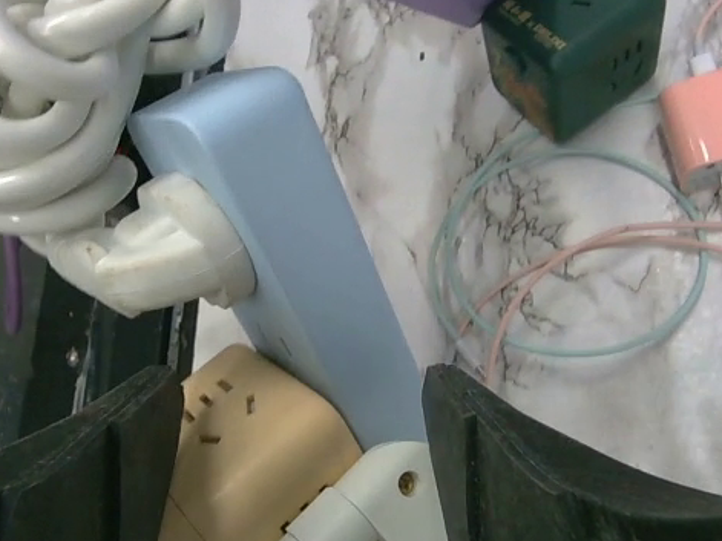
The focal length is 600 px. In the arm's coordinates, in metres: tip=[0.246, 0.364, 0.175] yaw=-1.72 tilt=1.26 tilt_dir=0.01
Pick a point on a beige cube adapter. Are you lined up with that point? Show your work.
Beige cube adapter: pixel (265, 443)
Spot straight below the gripper: (301, 380)
Error right in the picture ≈ -0.001 m
Error up in the picture ≈ -0.016 m
Picture right, in the arm's axes = (cos(yaw), sin(yaw)) = (cos(-1.72), sin(-1.72)) = (-0.149, -0.989)
Picture up, in the arm's axes = (-sin(yaw), cos(yaw)) = (0.989, -0.149)
Move = error right * picture right + error up * picture up = -0.001 * (-0.149, -0.989) + (-0.016) * (0.989, -0.149) = (-0.016, 0.003) m
Target = tip + move = (0.246, 0.364) + (-0.016, 0.003) = (0.230, 0.367) m
Distance to move = sqrt((-0.016)^2 + 0.003^2) = 0.016 m
Lined up (within 0.02 m)? 0.016 < 0.02, so yes
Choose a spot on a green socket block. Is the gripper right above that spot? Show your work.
Green socket block: pixel (575, 32)
Spot straight below the gripper: (301, 380)
Error right in the picture ≈ 0.079 m
Error up in the picture ≈ 0.158 m
Picture right, in the arm's axes = (cos(yaw), sin(yaw)) = (cos(-1.72), sin(-1.72)) = (-0.149, -0.989)
Picture up, in the arm's axes = (-sin(yaw), cos(yaw)) = (0.989, -0.149)
Move = error right * picture right + error up * picture up = 0.079 * (-0.149, -0.989) + 0.158 * (0.989, -0.149) = (0.144, -0.102) m
Target = tip + move = (0.246, 0.364) + (0.144, -0.102) = (0.390, 0.262) m
Distance to move = sqrt(0.144^2 + (-0.102)^2) = 0.176 m
Lined up (within 0.02 m)? 0.176 >= 0.02, so no
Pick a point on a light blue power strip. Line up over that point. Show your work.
Light blue power strip: pixel (238, 132)
Spot straight below the gripper: (301, 380)
Error right in the picture ≈ 0.015 m, after correcting for the viewing angle (in raw pixels, the point is left of the landing spot)
Error up in the picture ≈ 0.037 m
Picture right, in the arm's axes = (cos(yaw), sin(yaw)) = (cos(-1.72), sin(-1.72)) = (-0.149, -0.989)
Picture up, in the arm's axes = (-sin(yaw), cos(yaw)) = (0.989, -0.149)
Move = error right * picture right + error up * picture up = 0.015 * (-0.149, -0.989) + 0.037 * (0.989, -0.149) = (0.034, -0.020) m
Target = tip + move = (0.246, 0.364) + (0.034, -0.020) = (0.280, 0.344) m
Distance to move = sqrt(0.034^2 + (-0.020)^2) = 0.039 m
Lined up already (within 0.02 m)? 0.039 >= 0.02, so no
